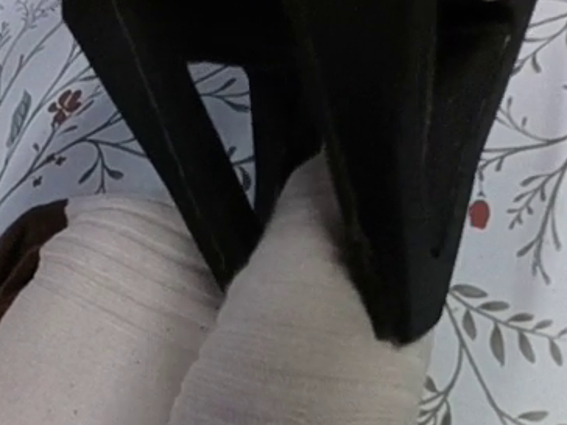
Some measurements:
closer one (pixel <137, 349>, pixel <535, 63>):
pixel <137, 349>
distance pixel <488, 228> to pixel <521, 8> (cm):
5.6
nearer of pixel <488, 228> and pixel <366, 201>:
pixel <366, 201>
